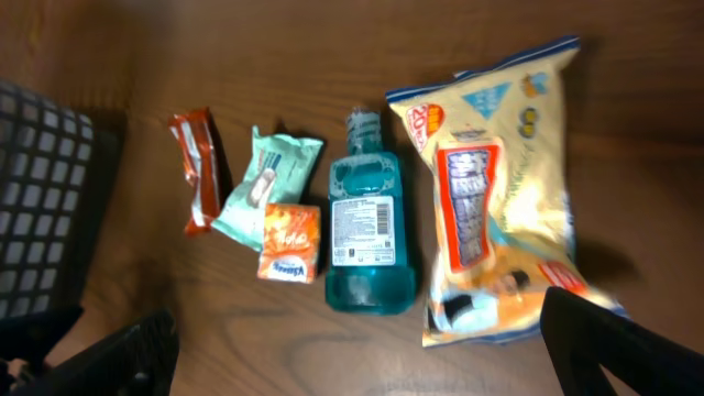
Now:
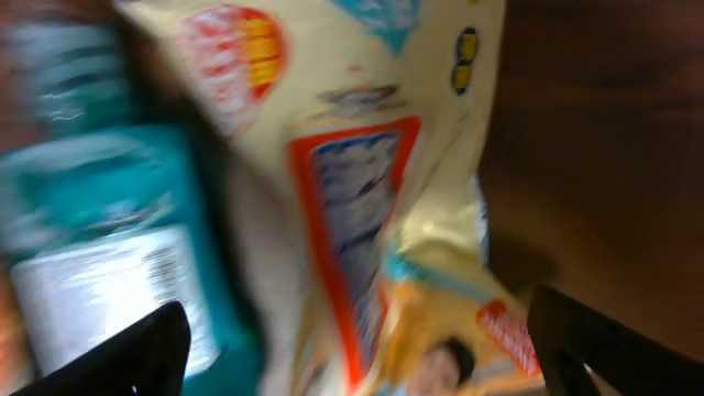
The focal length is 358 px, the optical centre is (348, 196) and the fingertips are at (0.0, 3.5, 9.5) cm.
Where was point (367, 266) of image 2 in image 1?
[466, 210]
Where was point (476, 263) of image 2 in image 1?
[558, 248]
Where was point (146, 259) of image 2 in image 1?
[378, 206]
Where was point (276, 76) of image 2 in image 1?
[437, 127]
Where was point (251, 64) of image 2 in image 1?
[430, 123]
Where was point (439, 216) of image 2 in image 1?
[533, 215]
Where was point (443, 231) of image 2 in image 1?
[537, 226]
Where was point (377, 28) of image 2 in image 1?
[480, 109]
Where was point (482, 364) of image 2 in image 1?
[534, 286]
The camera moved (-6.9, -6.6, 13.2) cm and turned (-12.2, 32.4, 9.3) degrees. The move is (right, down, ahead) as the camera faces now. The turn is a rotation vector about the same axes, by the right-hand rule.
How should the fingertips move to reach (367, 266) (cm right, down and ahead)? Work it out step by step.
In image 1: (466, 210)
Lens distortion: small
With the camera's turn undone = (466, 210) rotated by (12.2, -32.4, -9.3) degrees = (252, 129)
Shift in y = 129 - 266 = -137 px
Pixels from centre = 129 - 196 = -67 px
Depth = (focal length × move down - pixels from centre × move ahead) / shift = (358 × (-6.6) - (-67) × 13.2) / (-137) = (-2362.8 - (-884.4)) / (-137) = -1478.4 / (-137) = 10.8 cm
Right of the camera = (x - centre x) × depth / focal length = (367 - 348) × 10.8 / 358 = 0.6 cm
Down from the camera = (y - centre y) × depth / focal length = (266 - 196) × 10.8 / 358 = 2.1 cm
Offset = (right, down, depth) - fingertips = (0.6, 2.1, 10.8) - (0.0, 3.5, 9.5) = (0.6, -1.4, 1.3) cm
Would the fingertips close on that exact spot? no
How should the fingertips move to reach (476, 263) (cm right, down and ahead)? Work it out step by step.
In image 1: (558, 248)
Lens distortion: small
With the camera's turn undone = (558, 248) rotated by (12.2, -32.4, -9.3) degrees = (334, 153)
Shift in x = 334 - 476 = -142 px
Pixels from centre = 334 - 348 = -14 px
Depth = (focal length × move right - pixels from centre × move ahead) / shift = (358 × (-6.9) - (-14) × 13.2) / (-142) = (-2470.2 - (-184.8)) / (-142) = -2285.4 / (-142) = 16.1 cm
Right of the camera = (x - centre x) × depth / focal length = (476 - 348) × 16.1 / 358 = 5.8 cm
Down from the camera = (y - centre y) × depth / focal length = (263 - 196) × 16.1 / 358 = 3.0 cm
Offset = (right, down, depth) - fingertips = (5.8, 3.0, 16.1) - (0.0, 3.5, 9.5) = (5.8, -0.5, 6.6) cm
Would the fingertips close on that exact spot? no
